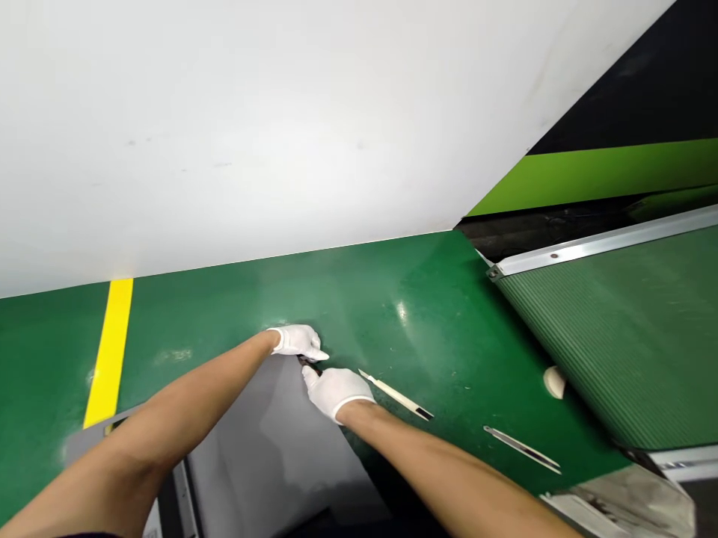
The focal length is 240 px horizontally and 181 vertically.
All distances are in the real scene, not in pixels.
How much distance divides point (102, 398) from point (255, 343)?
396mm

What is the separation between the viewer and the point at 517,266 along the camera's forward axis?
1.838 ft

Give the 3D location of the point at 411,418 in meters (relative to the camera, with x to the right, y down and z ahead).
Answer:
(0.098, 0.380, 0.459)

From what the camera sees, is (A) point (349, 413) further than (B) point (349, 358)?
No

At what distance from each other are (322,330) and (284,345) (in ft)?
0.50

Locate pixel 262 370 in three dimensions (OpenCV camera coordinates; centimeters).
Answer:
(-18.7, 26.2, 44.3)

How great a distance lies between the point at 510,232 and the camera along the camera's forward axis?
187.6 centimetres

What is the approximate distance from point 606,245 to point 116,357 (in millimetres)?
1099

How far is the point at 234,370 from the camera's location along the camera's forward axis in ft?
1.00

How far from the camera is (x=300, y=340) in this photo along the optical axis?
17.20 inches

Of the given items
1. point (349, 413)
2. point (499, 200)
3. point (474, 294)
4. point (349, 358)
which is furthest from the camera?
point (499, 200)

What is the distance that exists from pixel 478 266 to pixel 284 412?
2.173ft

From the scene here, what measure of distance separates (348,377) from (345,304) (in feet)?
0.77

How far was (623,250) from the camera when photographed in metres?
0.55

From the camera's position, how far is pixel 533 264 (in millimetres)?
556

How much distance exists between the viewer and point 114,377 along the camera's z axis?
0.45m

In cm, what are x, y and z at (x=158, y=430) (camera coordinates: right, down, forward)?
(-18.4, 19.7, 20.2)

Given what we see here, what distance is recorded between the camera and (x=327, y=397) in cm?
36.7

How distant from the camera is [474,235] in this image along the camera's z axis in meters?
1.71

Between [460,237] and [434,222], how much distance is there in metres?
0.12

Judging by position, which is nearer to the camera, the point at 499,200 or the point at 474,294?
the point at 474,294

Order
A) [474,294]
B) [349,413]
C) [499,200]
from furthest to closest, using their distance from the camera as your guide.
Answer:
[499,200], [474,294], [349,413]
